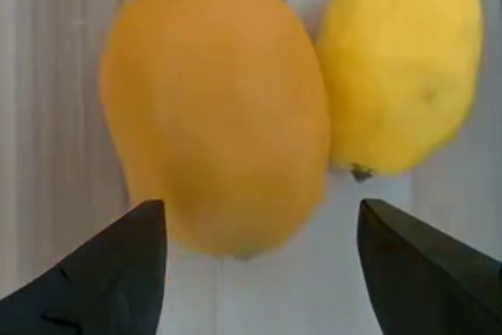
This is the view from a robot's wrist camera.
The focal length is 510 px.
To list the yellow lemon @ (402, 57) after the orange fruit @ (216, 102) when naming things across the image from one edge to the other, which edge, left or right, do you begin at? left
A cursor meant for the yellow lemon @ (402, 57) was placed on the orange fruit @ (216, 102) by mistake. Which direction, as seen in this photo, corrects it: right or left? right
